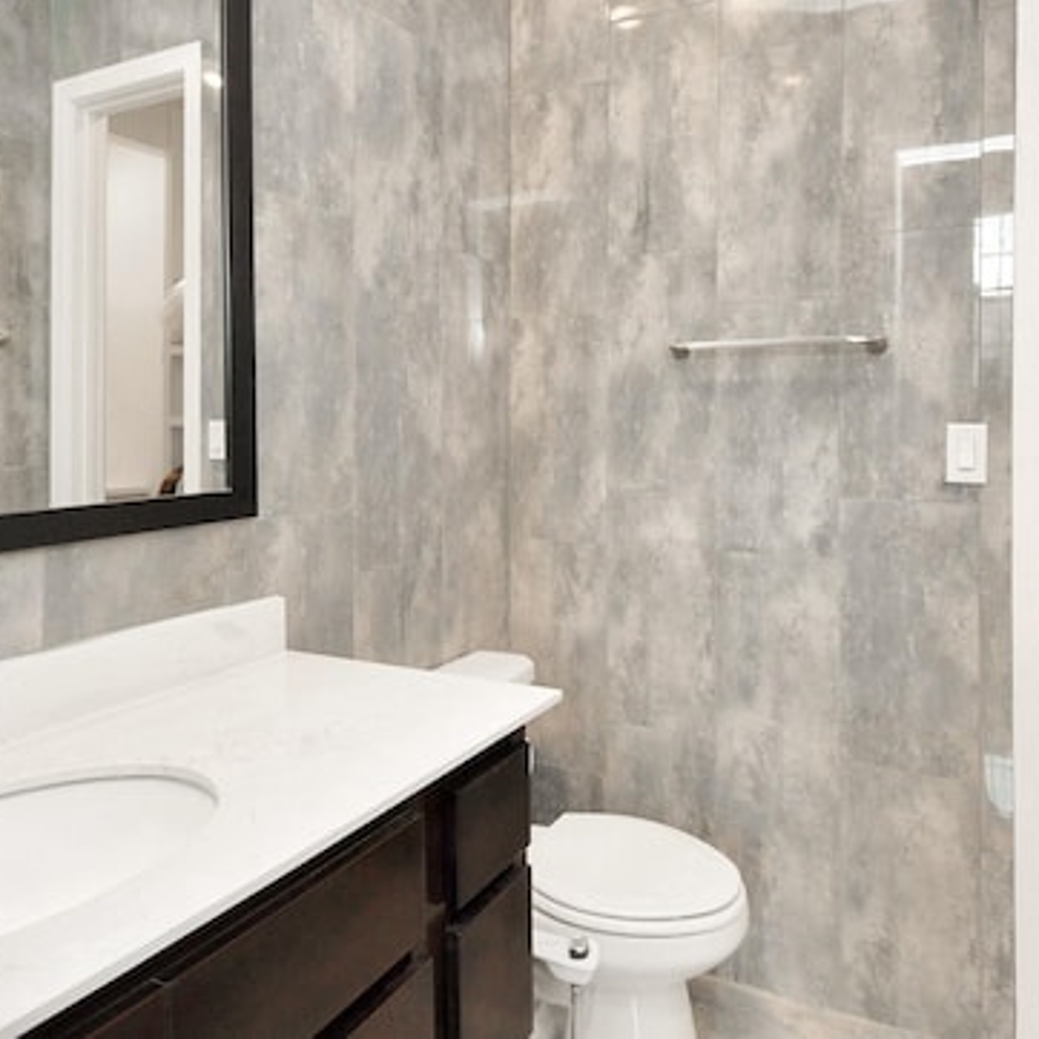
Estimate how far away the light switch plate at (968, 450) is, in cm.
167.2
